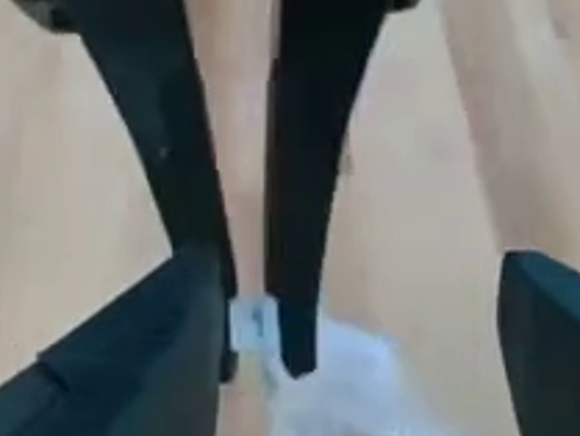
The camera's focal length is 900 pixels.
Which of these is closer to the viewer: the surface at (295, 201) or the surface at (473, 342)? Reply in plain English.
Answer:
The surface at (295, 201) is the nearer one.
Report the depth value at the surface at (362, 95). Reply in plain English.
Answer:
I'd say 35.7 cm.
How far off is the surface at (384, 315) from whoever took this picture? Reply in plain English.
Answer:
30.3 cm from the camera.
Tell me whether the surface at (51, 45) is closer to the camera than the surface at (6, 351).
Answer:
no
